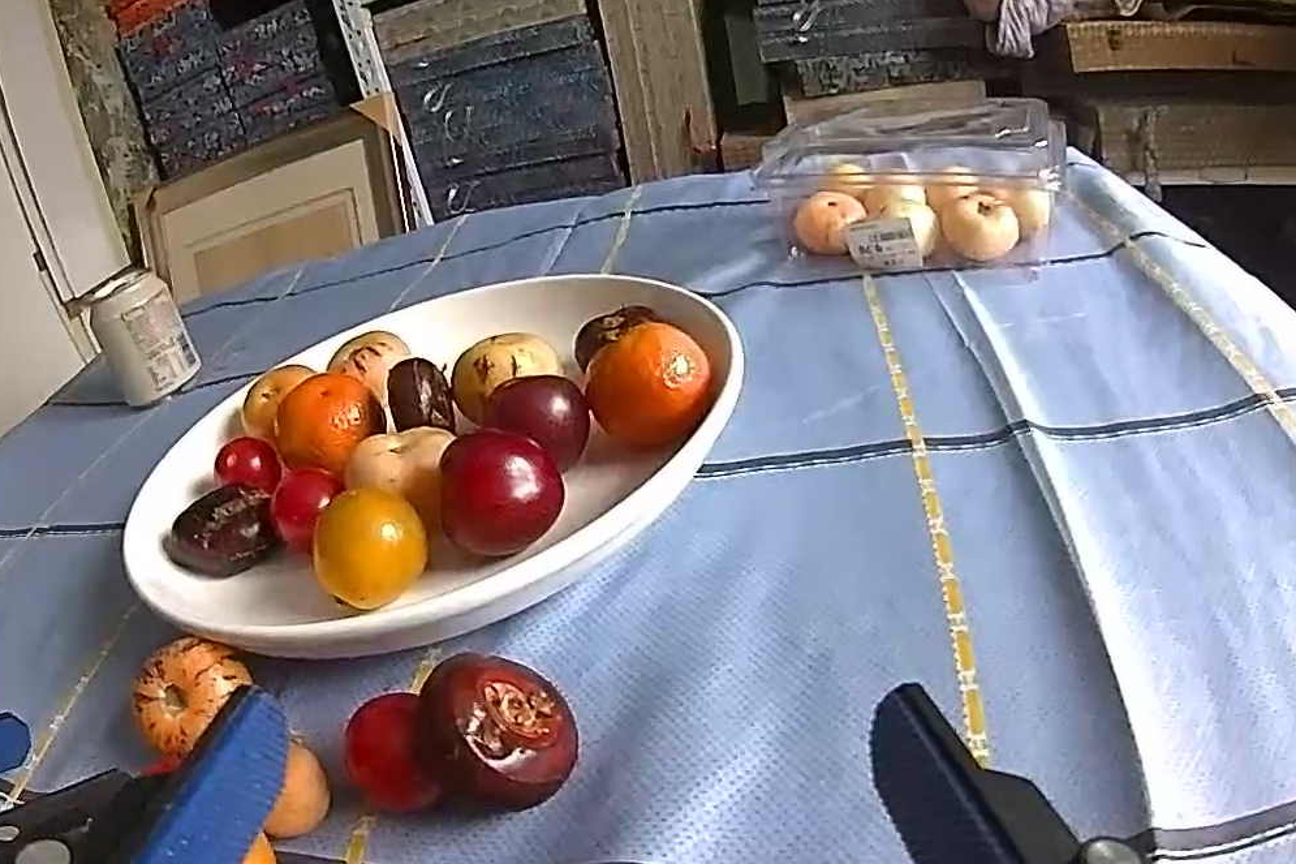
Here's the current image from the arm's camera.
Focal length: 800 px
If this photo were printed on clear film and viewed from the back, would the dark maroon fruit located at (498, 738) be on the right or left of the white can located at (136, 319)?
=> Left.
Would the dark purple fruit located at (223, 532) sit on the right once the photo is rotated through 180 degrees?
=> Yes.
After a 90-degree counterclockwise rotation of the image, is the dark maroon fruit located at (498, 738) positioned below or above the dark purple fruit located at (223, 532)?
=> Above.
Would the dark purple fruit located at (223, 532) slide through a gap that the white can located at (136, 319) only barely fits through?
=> Yes.
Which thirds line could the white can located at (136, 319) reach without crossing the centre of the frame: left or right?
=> Left.
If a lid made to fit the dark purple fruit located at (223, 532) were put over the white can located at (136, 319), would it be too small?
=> Yes.
